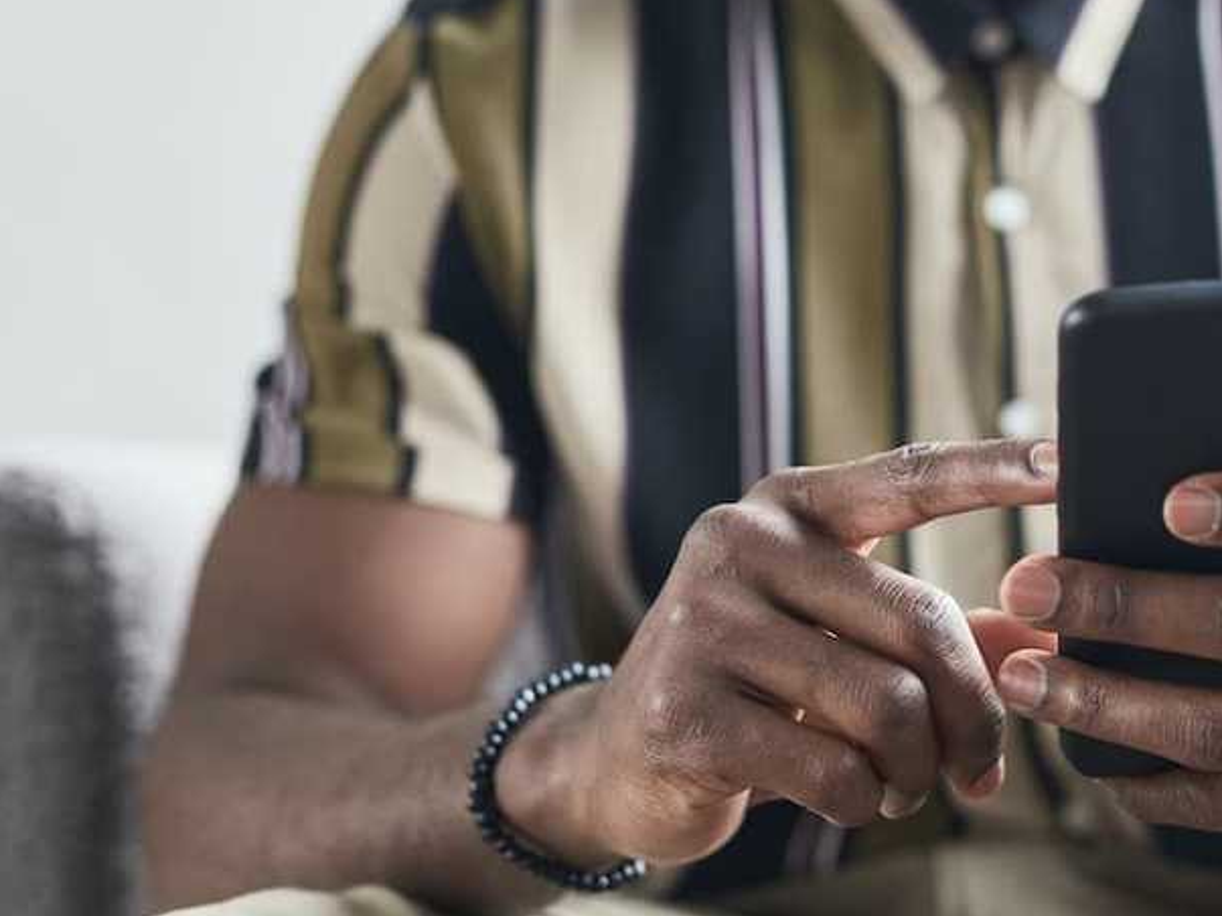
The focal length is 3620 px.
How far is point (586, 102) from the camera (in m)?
1.173
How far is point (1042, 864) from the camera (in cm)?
113.2
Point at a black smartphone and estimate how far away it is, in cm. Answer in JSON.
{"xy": [1200, 420], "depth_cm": 87.3}
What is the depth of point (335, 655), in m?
1.104
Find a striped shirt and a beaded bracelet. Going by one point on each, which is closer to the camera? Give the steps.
Striped shirt: pixel (961, 191), depth ≈ 116.7 cm
Beaded bracelet: pixel (493, 760), depth ≈ 99.3 cm
Depths: 99.3 < 116.7
Closer: beaded bracelet
